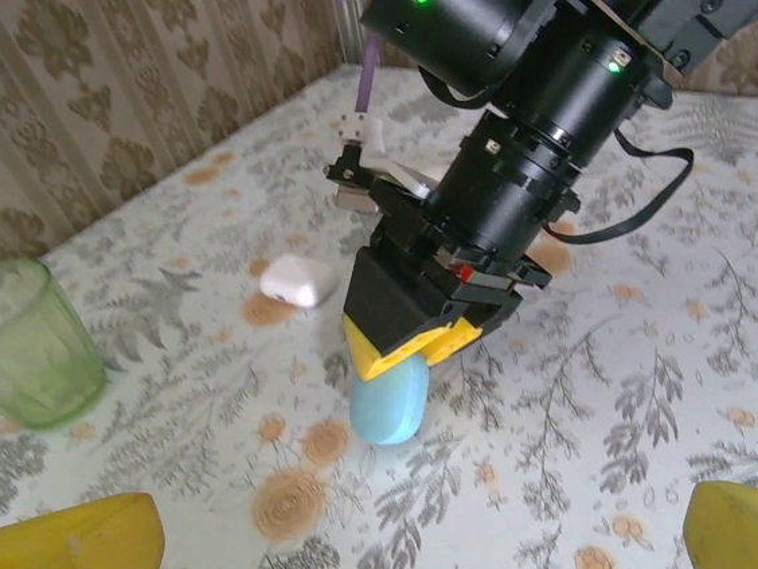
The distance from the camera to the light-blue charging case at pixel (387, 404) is 28.4 centimeters.
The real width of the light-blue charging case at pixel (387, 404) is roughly 4.3 centimeters.
